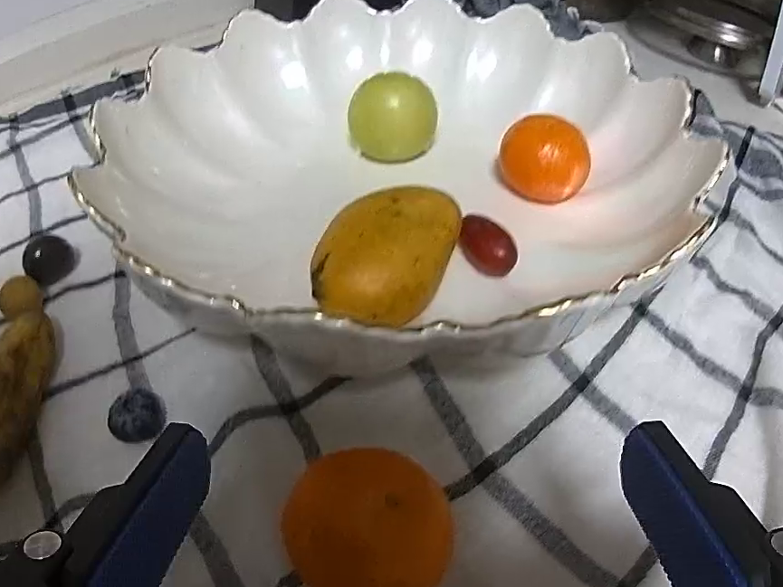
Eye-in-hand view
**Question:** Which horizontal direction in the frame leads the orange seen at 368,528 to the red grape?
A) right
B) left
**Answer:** A

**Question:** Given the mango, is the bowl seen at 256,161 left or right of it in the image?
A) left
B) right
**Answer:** A

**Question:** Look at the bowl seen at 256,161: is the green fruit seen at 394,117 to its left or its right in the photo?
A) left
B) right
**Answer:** B

